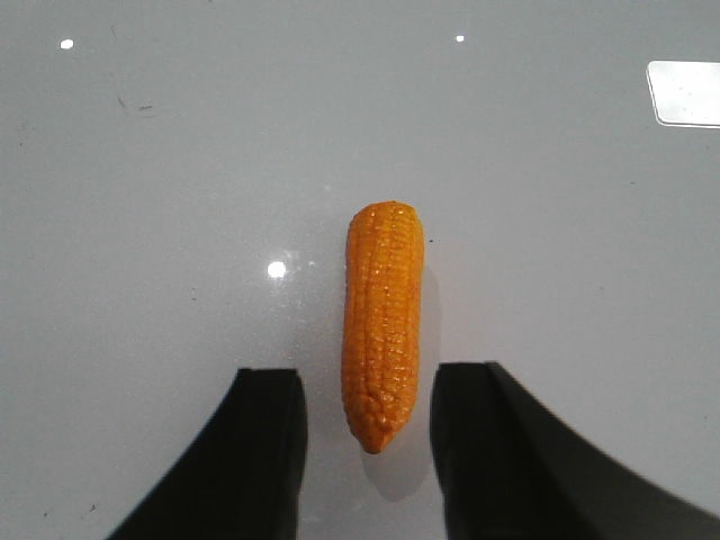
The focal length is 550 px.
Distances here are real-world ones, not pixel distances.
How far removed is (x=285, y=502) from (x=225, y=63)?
1.388ft

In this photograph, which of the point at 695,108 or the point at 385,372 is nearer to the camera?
the point at 385,372

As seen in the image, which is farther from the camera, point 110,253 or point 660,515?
point 110,253

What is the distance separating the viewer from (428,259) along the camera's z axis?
338mm

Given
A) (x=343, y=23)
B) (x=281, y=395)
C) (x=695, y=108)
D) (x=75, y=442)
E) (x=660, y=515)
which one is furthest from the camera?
(x=343, y=23)

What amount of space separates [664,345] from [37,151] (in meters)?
0.428

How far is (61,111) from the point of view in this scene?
0.425 metres

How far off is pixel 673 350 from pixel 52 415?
13.18 inches

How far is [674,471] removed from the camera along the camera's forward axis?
268mm

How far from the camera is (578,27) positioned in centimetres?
44.3

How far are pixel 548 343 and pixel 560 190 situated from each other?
0.109 meters

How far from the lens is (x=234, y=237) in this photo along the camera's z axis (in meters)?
0.355

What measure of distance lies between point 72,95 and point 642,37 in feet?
1.459

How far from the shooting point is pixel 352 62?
1.434 feet

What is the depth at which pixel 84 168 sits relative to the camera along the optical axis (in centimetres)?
39.3

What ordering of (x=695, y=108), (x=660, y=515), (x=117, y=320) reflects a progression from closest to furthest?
1. (x=660, y=515)
2. (x=117, y=320)
3. (x=695, y=108)

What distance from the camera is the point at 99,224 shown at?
1.200 feet

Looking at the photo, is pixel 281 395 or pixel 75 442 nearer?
pixel 281 395

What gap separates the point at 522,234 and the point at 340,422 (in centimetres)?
15.9

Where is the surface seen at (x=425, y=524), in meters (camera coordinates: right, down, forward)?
(0.033, 0.126, 0.262)

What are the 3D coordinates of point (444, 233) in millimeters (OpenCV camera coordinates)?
(56, -15, 347)

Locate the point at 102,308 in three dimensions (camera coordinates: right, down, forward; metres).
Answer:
(-0.151, 0.031, 0.332)

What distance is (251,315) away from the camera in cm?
32.5
